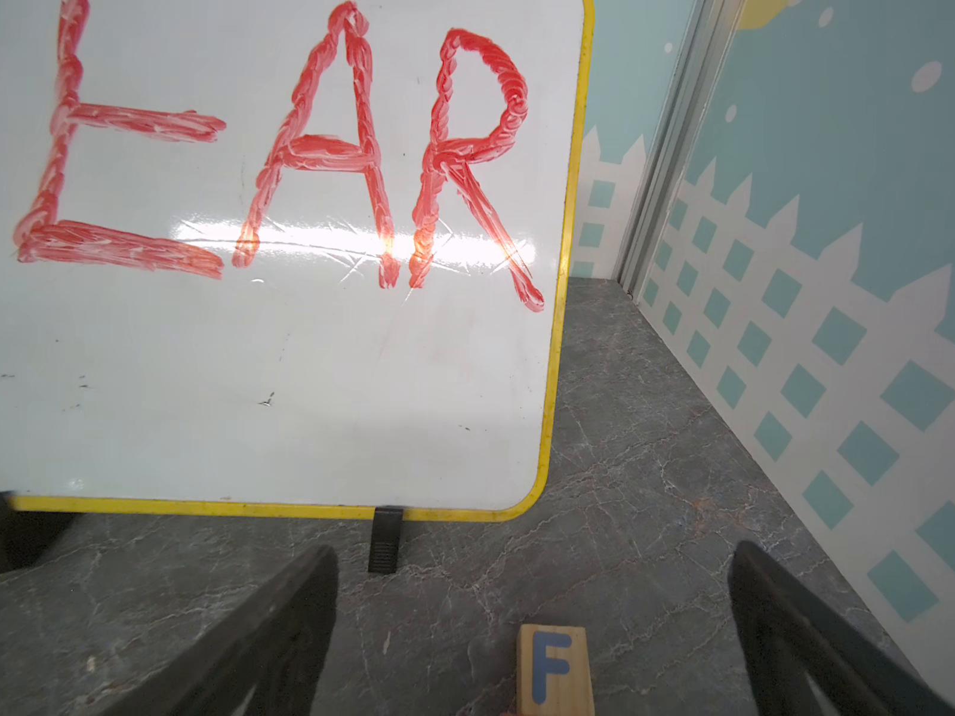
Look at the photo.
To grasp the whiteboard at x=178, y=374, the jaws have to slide left.
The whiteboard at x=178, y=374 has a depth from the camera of 0.188 m.
